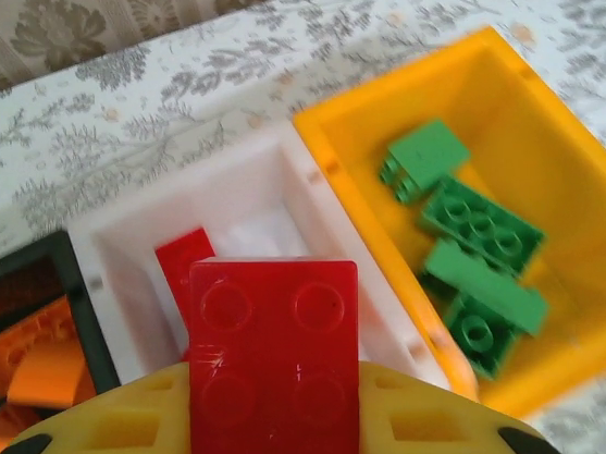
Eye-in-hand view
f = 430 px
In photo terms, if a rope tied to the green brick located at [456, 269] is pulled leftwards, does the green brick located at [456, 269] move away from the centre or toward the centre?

Toward the centre

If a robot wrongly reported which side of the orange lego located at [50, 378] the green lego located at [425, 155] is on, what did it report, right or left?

Left

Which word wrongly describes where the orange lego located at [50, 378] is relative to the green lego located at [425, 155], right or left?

Right

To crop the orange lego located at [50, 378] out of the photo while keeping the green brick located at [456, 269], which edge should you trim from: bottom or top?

Bottom

